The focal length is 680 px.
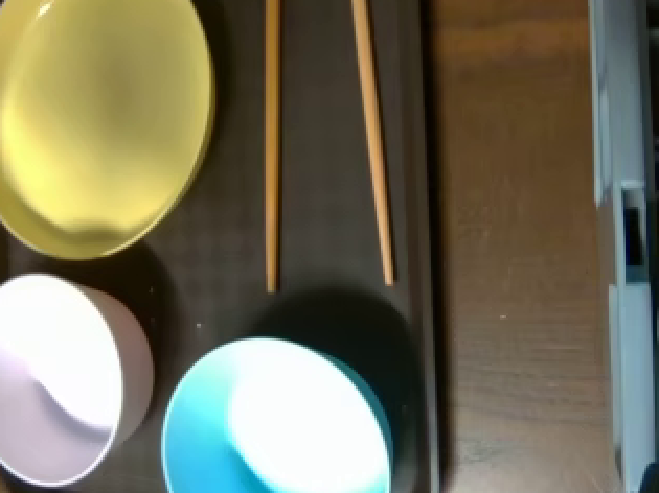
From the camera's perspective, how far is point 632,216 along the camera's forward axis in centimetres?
21.6

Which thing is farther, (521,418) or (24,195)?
(24,195)

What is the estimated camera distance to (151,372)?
38.3 cm

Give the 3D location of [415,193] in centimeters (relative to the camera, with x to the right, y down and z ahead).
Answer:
(4.1, -2.6, 33.4)

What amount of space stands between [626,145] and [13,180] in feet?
1.20

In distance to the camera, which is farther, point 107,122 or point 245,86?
point 107,122

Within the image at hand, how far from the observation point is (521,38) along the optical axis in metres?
0.32

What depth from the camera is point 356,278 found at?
1.135 feet

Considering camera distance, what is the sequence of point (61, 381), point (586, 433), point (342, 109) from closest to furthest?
point (586, 433)
point (342, 109)
point (61, 381)

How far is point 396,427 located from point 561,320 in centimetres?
9.4

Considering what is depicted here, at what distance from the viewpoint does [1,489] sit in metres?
0.44

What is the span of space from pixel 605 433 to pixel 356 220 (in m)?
0.15

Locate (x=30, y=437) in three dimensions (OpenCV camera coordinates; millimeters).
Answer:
(-184, 117, 399)

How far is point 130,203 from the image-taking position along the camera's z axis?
1.303ft

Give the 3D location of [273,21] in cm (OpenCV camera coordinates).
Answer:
(-3.1, -11.8, 36.2)

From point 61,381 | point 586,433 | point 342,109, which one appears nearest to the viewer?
point 586,433

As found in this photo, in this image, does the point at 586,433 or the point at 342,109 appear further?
the point at 342,109

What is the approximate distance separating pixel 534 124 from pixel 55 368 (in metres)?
0.30

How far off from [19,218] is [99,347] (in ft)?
0.34

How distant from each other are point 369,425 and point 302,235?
0.10 metres

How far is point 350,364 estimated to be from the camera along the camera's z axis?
0.35m

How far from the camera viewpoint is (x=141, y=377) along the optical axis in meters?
0.37

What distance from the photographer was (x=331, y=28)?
1.154ft
